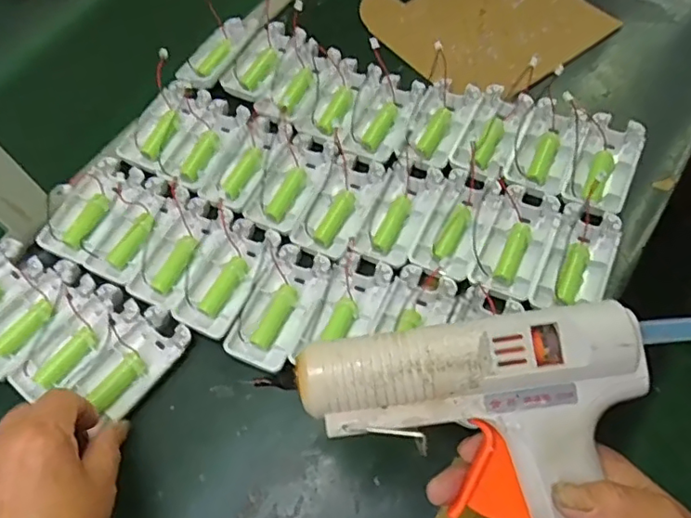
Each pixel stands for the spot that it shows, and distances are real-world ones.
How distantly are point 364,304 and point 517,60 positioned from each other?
267 millimetres

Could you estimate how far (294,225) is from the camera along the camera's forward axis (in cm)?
43.8

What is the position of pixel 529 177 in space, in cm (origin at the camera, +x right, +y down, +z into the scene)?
(14.3, -6.3, 44.1)

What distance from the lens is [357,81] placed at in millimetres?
504

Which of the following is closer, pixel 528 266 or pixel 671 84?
pixel 528 266

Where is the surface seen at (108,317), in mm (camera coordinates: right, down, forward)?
(-173, 42, 416)

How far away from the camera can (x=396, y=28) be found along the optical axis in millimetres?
538

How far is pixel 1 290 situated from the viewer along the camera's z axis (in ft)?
1.44

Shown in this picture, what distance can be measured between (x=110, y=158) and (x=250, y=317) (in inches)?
7.74

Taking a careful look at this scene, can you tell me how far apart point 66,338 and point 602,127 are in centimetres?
44.1

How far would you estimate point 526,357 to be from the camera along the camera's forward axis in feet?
0.93

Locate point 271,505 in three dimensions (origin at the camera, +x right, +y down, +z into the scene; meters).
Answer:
(-0.047, 0.156, 0.360)

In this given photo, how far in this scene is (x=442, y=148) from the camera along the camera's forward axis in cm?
46.9

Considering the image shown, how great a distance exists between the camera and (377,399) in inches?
11.10

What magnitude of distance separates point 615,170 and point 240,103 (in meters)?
0.32

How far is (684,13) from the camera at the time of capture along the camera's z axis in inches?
20.82

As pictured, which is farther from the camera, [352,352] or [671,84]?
[671,84]

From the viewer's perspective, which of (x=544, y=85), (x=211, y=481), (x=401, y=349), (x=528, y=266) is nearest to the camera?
(x=401, y=349)

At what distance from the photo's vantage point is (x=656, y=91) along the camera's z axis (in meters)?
0.50

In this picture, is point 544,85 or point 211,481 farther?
point 544,85

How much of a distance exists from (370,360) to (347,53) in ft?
1.14

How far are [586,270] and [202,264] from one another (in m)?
0.28

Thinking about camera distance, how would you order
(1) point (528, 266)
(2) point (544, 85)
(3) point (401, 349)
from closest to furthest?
(3) point (401, 349)
(1) point (528, 266)
(2) point (544, 85)
